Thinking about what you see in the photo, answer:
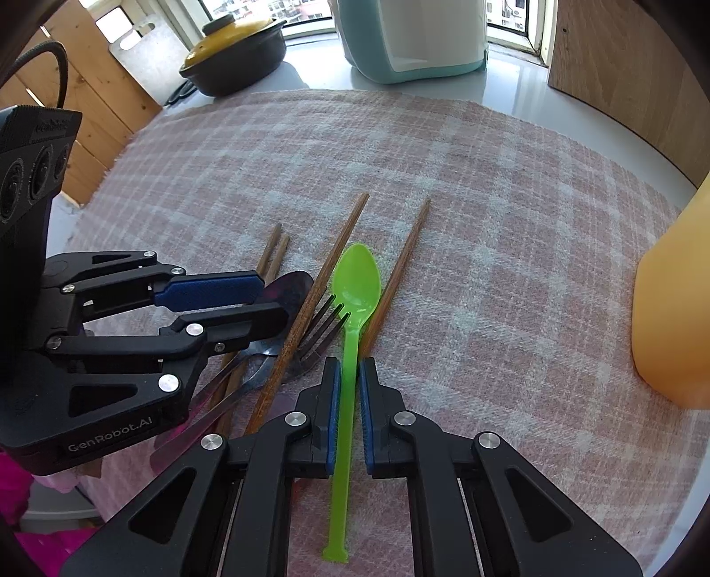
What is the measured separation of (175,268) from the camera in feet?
0.396

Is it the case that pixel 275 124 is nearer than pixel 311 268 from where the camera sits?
No

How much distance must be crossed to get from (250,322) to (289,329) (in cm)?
2.8

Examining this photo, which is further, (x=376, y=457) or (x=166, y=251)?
(x=166, y=251)

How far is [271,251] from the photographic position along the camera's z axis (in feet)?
0.542

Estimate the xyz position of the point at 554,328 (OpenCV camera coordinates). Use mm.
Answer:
(107, 17, 114)

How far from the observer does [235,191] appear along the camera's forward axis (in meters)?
0.195

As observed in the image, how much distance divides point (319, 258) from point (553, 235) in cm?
14.4

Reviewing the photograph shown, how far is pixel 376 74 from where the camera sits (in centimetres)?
18.0

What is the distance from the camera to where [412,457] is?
66 mm

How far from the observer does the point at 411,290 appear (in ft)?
0.454

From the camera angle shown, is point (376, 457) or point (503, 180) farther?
point (503, 180)

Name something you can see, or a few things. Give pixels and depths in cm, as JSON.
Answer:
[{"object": "green plastic spoon", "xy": [351, 320], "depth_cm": 13.2}, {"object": "metal fork", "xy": [317, 333], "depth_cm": 13.7}]

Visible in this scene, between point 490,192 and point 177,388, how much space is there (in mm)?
186

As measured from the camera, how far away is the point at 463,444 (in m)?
0.068

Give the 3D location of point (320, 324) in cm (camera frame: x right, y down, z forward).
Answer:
(-1.5, 1.5, 14.1)

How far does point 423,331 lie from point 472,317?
0.026 meters

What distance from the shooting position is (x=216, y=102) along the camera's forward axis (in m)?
0.287
